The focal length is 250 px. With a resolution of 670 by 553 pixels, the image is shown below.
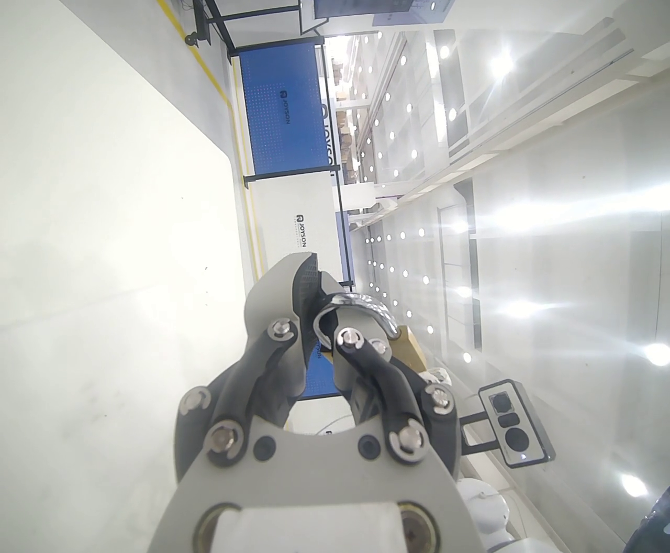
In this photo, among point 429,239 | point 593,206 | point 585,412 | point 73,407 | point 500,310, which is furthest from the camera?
point 429,239

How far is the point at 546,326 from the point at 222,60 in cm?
488.4

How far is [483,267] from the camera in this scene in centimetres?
412.4

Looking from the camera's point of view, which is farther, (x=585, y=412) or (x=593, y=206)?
(x=585, y=412)

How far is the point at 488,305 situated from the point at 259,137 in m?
4.263

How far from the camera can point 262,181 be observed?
292.7 centimetres

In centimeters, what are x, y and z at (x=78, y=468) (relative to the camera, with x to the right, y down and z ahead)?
(-20.6, 16.1, 18.8)

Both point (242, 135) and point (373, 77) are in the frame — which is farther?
point (373, 77)

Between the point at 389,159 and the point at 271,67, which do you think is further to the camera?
the point at 389,159

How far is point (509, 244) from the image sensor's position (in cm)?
355.4

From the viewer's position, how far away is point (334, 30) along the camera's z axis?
2464 mm

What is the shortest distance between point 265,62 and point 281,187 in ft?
4.264

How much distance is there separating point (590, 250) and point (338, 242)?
2747 mm

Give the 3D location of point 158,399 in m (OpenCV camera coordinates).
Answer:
(-0.208, 0.152, 0.303)

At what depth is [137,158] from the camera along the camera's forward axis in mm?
301

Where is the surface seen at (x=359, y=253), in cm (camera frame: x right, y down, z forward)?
(107.5, -71.9, 766.3)

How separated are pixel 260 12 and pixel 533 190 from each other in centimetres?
353.9

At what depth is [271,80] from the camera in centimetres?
262.5

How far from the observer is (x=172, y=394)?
0.333m

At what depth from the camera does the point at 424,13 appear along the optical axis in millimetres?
2336

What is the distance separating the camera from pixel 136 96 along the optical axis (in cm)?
29.7

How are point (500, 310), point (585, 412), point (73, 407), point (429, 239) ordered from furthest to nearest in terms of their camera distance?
point (429, 239), point (500, 310), point (585, 412), point (73, 407)

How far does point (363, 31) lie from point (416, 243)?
4.425 metres
